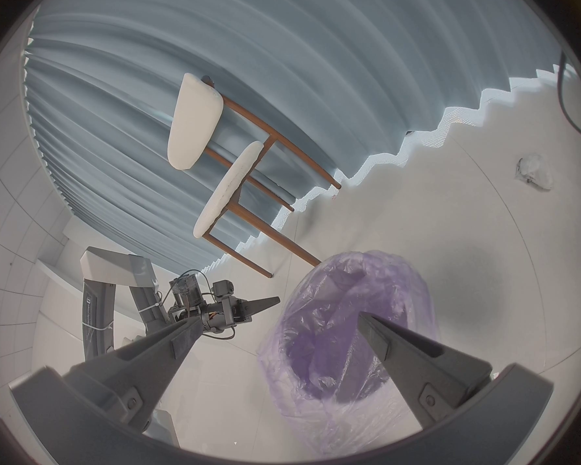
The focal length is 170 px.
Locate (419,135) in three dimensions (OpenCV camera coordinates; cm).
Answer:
(52.5, -39.3, 53.3)

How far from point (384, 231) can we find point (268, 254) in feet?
2.24

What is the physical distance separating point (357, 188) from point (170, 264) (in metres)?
2.57

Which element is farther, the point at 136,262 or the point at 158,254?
the point at 158,254

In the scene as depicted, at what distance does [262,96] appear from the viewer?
481mm

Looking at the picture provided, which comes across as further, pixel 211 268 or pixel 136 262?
pixel 211 268

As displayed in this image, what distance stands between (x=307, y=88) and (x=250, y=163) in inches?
14.89

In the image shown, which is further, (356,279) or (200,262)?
(200,262)

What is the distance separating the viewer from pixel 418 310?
15.5 cm

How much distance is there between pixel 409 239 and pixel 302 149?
55.9 centimetres

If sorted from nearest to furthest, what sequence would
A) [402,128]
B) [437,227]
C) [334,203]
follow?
1. [437,227]
2. [402,128]
3. [334,203]

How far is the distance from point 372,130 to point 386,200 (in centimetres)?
26.1

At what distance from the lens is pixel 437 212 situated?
382mm

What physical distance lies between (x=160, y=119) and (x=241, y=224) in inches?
31.32

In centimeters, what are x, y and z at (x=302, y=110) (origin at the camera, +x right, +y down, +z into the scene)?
(4.8, -44.2, 53.7)

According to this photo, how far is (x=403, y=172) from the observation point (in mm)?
534

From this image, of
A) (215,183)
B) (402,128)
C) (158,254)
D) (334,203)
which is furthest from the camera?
(158,254)

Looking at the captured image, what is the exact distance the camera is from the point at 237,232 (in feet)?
4.21

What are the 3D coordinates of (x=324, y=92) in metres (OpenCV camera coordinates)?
(0.124, -0.488, 0.485)

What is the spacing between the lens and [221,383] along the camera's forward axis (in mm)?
699

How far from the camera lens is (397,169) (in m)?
0.57

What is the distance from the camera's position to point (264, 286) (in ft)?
2.83

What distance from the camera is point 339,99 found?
47.9 centimetres
